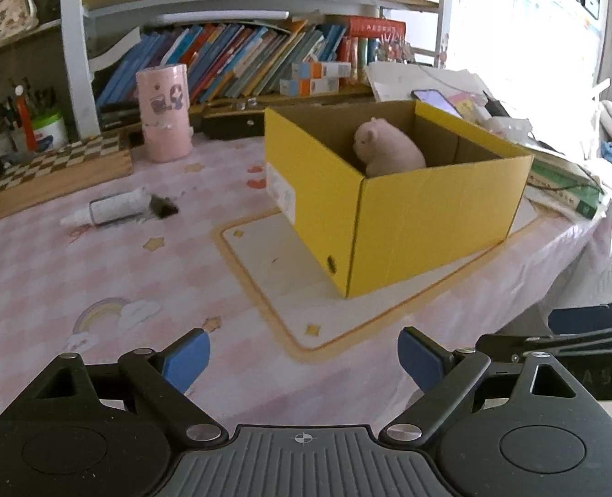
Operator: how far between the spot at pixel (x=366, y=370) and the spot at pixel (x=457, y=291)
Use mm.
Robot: 124
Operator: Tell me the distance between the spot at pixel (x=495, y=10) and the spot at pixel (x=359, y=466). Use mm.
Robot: 1871
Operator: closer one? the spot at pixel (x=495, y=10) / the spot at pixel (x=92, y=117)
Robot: spot at pixel (x=92, y=117)
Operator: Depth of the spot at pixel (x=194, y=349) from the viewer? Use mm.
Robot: 117
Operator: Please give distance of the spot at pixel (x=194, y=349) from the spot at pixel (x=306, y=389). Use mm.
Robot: 139
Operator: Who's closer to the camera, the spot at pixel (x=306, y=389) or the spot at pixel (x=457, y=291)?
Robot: spot at pixel (x=306, y=389)
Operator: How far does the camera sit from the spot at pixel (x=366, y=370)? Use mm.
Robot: 259
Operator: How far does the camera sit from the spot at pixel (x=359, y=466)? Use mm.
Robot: 51
